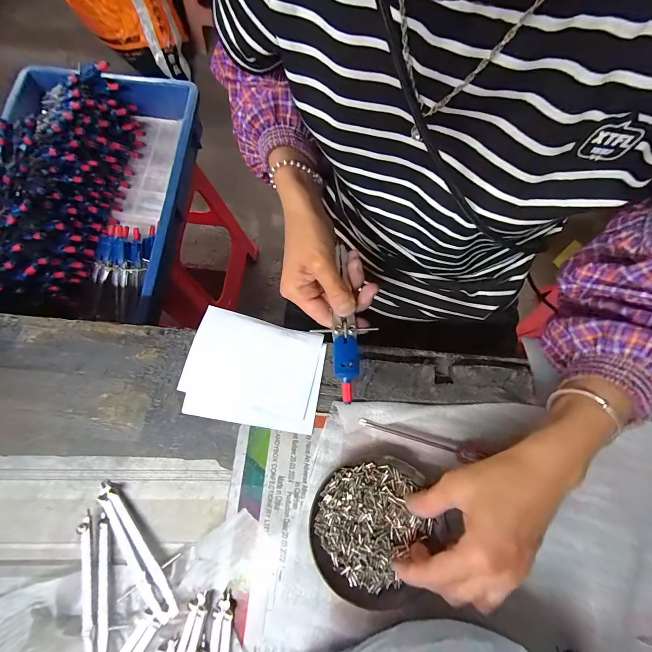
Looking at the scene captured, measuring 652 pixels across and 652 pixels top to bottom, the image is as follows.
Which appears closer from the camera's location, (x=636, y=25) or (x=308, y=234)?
(x=636, y=25)

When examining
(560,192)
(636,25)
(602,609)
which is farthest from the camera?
(602,609)

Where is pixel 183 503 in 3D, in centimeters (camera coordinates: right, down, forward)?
(-13.2, 16.5, 29.7)

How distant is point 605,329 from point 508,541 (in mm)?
180

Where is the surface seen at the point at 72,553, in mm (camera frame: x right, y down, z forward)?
(-224, 201, 283)

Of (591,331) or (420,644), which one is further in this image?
(591,331)

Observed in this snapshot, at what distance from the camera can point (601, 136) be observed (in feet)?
0.594

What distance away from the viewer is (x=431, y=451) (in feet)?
1.028

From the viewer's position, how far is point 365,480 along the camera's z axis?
29.4 centimetres

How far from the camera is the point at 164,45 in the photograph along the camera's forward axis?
1.043m

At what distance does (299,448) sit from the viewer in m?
0.312

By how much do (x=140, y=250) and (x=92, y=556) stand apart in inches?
14.76

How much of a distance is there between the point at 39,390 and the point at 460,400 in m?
0.411

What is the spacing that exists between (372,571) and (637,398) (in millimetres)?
252

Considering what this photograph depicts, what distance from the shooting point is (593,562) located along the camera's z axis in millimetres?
273

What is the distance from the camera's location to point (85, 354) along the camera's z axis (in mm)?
321

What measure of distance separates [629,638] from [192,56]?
66.55 inches

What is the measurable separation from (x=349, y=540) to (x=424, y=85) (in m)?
0.354

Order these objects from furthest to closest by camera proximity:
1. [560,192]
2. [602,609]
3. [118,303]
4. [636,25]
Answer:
[118,303] > [602,609] > [560,192] > [636,25]

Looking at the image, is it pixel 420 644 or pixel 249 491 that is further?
pixel 249 491

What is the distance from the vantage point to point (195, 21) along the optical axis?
3.647ft

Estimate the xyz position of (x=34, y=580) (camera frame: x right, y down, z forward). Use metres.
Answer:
(-0.247, 0.216, 0.271)

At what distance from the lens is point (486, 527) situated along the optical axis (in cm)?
22.1
